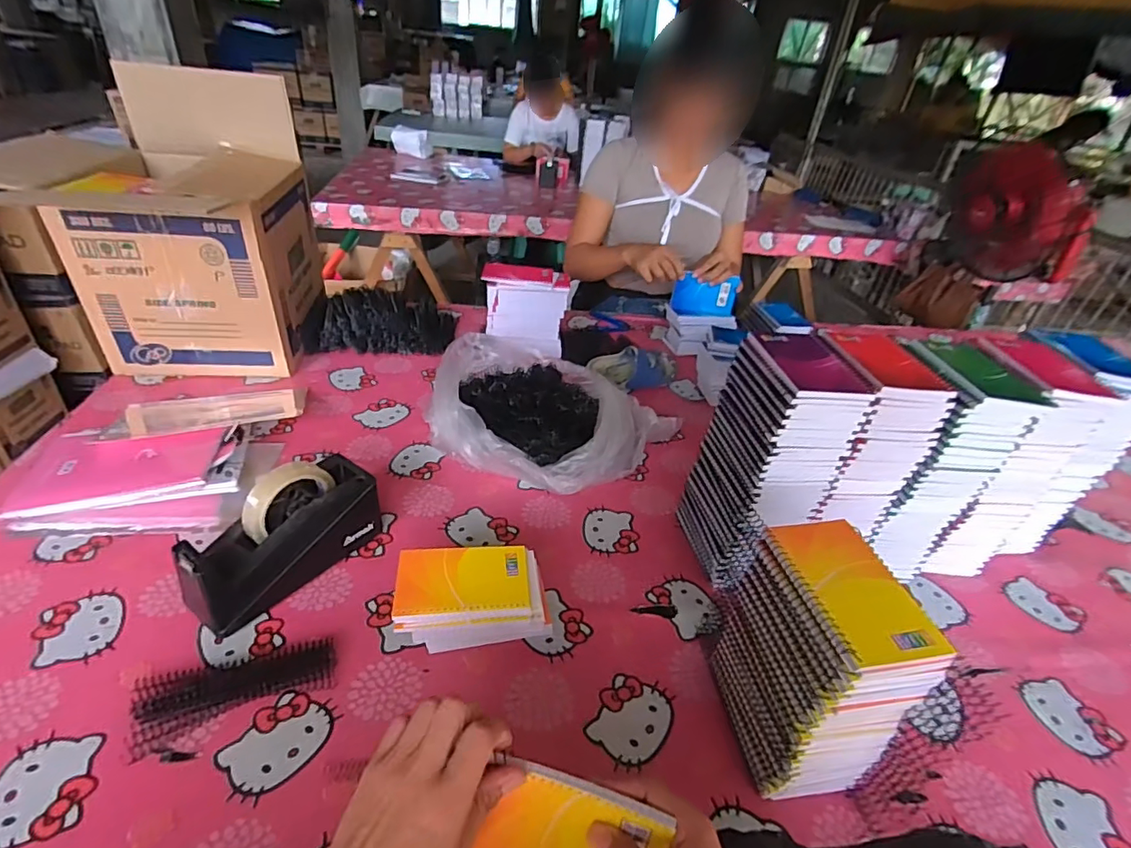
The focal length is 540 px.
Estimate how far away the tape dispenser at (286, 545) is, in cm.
58.7
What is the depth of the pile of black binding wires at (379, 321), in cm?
108.0
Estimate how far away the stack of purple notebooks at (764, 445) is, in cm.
62.7
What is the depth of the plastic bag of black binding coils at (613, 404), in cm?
84.6
